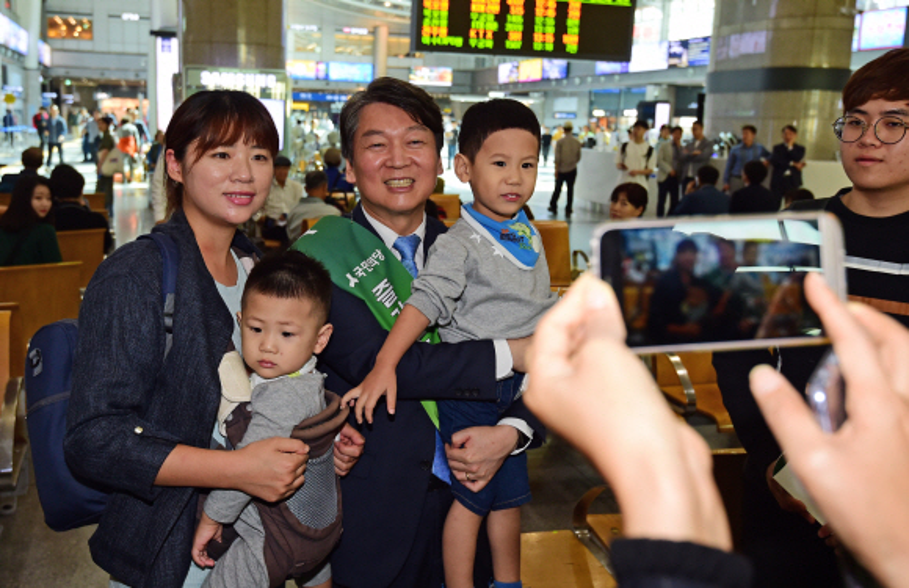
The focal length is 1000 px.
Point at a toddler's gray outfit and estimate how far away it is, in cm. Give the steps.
Position in the image: (480, 287)
Edges: (420, 272), (549, 308)
Apparent span = sqrt((549 - 420)^2 + (308 - 272)^2) = 134 px
True span: about 23.8 cm
Distance from the camera = focal length * true span / apparent span = 1000 * 23.8 / 134 = 177.6 cm
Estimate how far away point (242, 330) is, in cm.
162.2
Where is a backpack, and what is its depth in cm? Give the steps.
Position in the image: (54, 408)
Edges: (44, 521), (144, 235)
Apparent span = sqrt((144 - 44)^2 + (521 - 235)^2) = 303 px
True span: about 46.6 cm
Distance from the camera = focal length * true span / apparent span = 1000 * 46.6 / 303 = 153.8 cm
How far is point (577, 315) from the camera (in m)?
0.917
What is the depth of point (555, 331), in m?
0.910
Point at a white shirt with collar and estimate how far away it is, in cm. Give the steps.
Position in the image: (499, 344)
Edges: (361, 206), (530, 438)
Apparent span = sqrt((530 - 361)^2 + (438 - 206)^2) = 287 px
True span: about 47.7 cm
Distance from the camera = focal length * true span / apparent span = 1000 * 47.7 / 287 = 166.2 cm
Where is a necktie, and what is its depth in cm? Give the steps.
Position in the image: (411, 267)
Edges: (408, 235), (442, 480)
Apparent span = sqrt((442 - 408)^2 + (480 - 235)^2) = 247 px
True span: about 44.9 cm
Distance from the camera = focal length * true span / apparent span = 1000 * 44.9 / 247 = 181.8 cm
